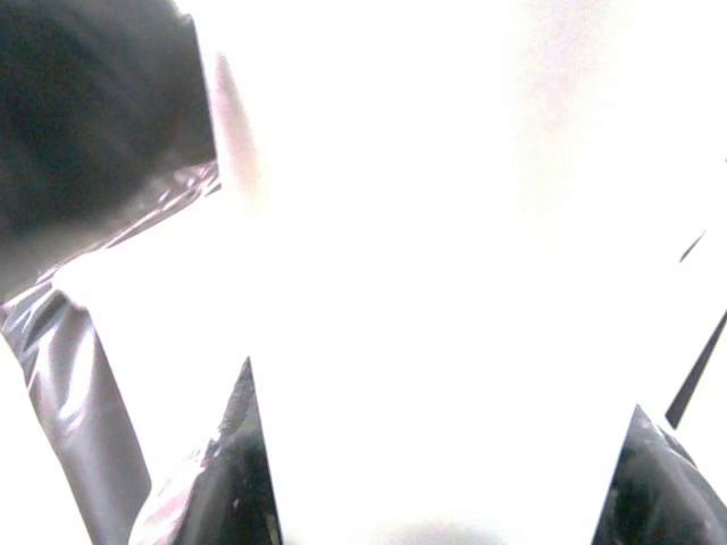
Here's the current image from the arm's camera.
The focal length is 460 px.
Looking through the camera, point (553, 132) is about 4.3 cm away.
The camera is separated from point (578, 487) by 5.8 cm.
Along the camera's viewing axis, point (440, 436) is 5.3 cm out.
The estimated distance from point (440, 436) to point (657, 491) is 3.2 cm.
